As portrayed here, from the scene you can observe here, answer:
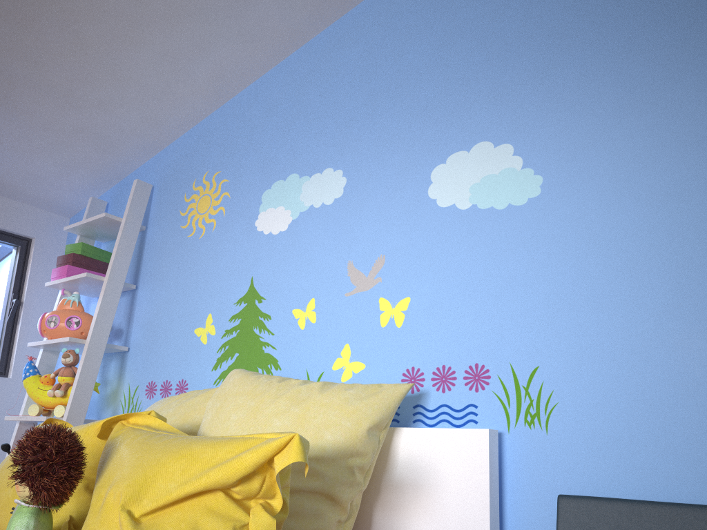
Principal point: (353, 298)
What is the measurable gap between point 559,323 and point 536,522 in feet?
1.53

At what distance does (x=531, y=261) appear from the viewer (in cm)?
155

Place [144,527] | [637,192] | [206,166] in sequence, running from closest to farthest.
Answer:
[144,527], [637,192], [206,166]

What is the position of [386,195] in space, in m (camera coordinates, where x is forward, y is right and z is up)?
(1.89, 0.10, 0.32)

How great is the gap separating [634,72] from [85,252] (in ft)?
7.25

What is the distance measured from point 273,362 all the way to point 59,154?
1.48m

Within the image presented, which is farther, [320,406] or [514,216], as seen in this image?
[514,216]

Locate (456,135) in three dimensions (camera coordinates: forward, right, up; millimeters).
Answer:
(1782, 299, 475)

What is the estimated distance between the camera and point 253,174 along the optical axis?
232 centimetres

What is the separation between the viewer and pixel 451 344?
164 cm

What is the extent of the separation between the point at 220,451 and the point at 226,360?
3.29 ft

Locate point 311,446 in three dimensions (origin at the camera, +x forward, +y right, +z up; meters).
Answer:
(1.44, -0.10, -0.35)

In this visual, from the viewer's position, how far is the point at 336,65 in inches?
85.2

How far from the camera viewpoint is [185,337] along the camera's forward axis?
7.74 feet

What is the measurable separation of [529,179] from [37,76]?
6.00ft

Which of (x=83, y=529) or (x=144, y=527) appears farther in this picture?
(x=83, y=529)

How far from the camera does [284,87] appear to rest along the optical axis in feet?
7.59

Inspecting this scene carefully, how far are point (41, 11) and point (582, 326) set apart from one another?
76.6 inches

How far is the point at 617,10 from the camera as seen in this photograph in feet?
5.11

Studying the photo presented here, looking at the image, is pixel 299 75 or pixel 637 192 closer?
pixel 637 192

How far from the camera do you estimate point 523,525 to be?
143 centimetres

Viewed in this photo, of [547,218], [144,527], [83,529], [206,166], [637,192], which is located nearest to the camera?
[144,527]

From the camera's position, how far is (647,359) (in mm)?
1339
